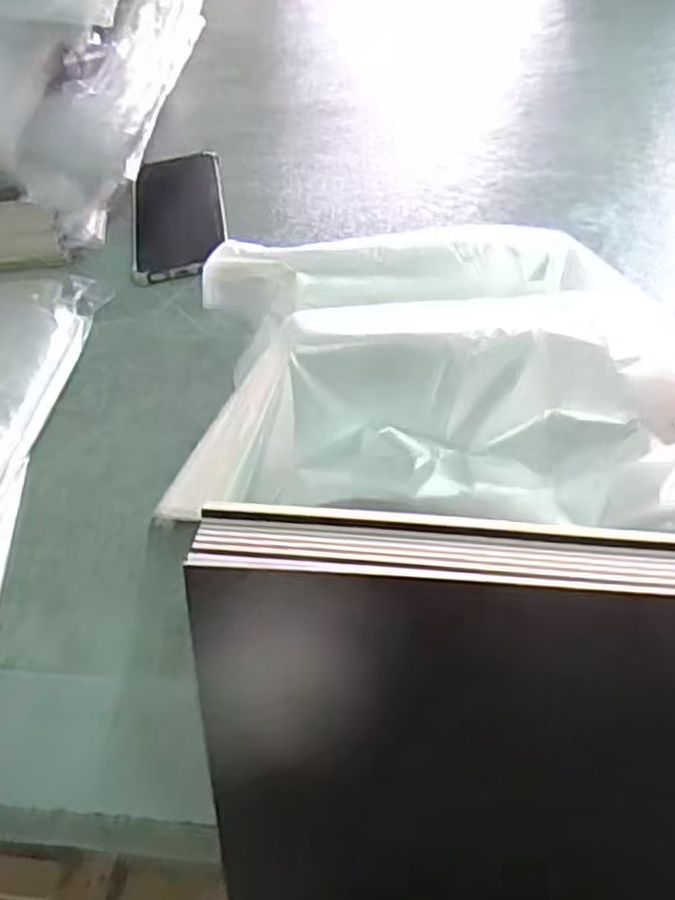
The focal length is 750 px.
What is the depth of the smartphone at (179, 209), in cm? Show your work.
Opposite edges: (179, 156), (179, 278)
True size parallel to the image plane ≈ 10.8 cm
Size in the image = 278 − 156 = 122 px
Distance from the camera = focal length × true size ÷ size in the image = 750 × 10.8 ÷ 122 = 66.4 cm
